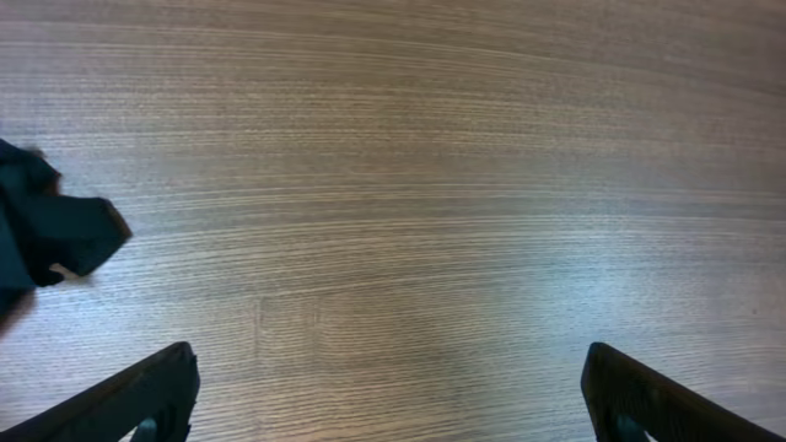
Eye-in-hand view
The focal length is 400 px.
lateral correction for the black garment at 66,231: left
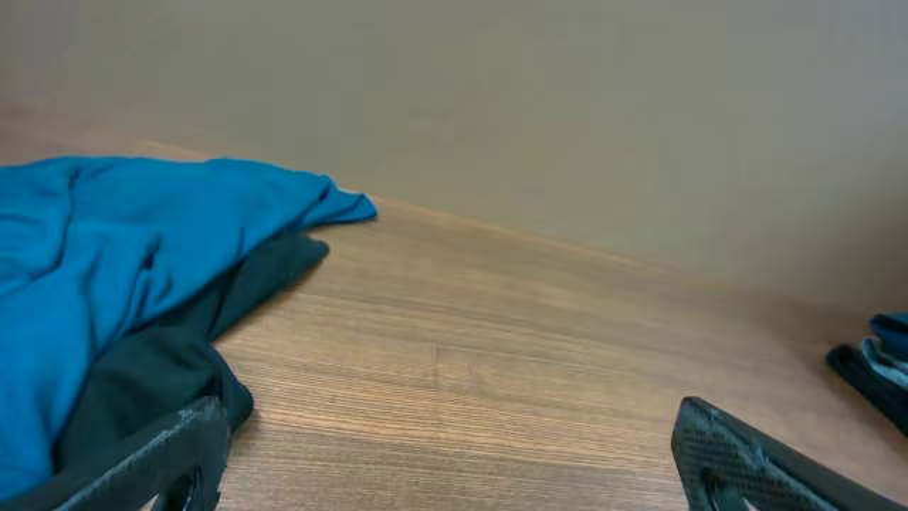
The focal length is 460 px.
lateral correction for the black garment at 162,368: left
